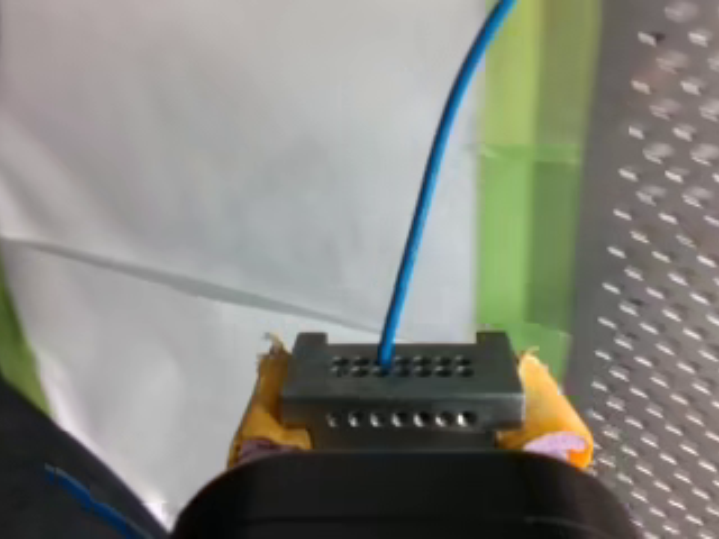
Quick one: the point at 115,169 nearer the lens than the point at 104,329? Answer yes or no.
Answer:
Yes.
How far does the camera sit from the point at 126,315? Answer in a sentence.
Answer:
The image puts the point at 126,315 at a depth of 50.1 cm.
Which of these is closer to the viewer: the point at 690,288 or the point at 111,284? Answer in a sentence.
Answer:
Comparing the point at 690,288 with the point at 111,284, the nearer to the camera is the point at 690,288.
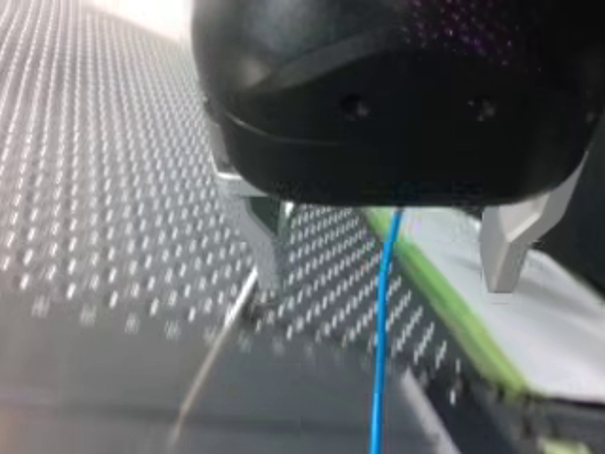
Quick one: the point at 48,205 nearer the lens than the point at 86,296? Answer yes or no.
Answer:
No.
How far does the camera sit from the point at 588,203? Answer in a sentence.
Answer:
The image puts the point at 588,203 at a depth of 83.2 cm.
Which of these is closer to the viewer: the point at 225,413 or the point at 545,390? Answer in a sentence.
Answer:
Comparing the point at 225,413 with the point at 545,390, the nearer to the camera is the point at 225,413.
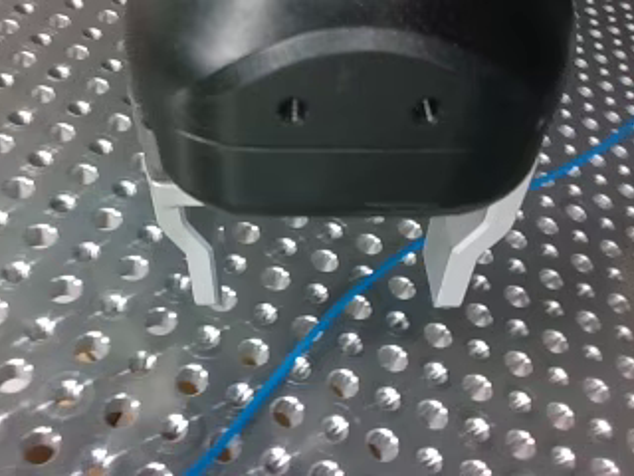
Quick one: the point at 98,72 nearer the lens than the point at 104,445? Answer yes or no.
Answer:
No.
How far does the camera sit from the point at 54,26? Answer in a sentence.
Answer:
The image puts the point at 54,26 at a depth of 23.4 cm.
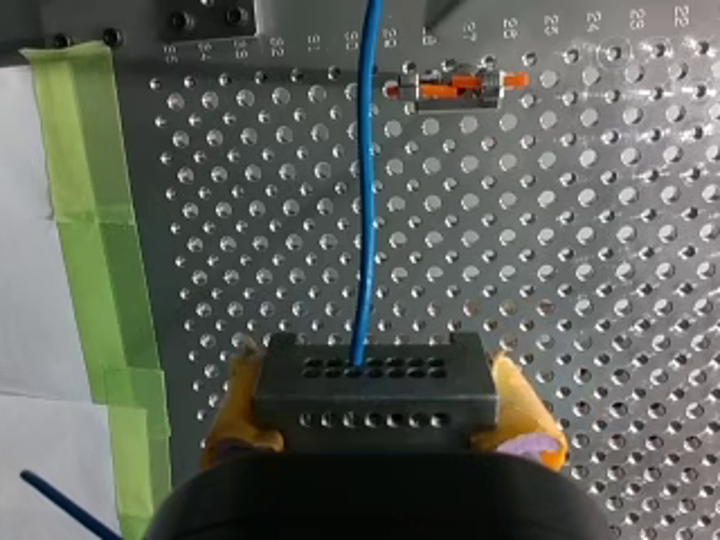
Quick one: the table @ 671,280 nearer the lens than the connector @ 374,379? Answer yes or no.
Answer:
No.
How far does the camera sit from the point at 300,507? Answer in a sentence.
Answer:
The image puts the point at 300,507 at a depth of 7.7 cm.
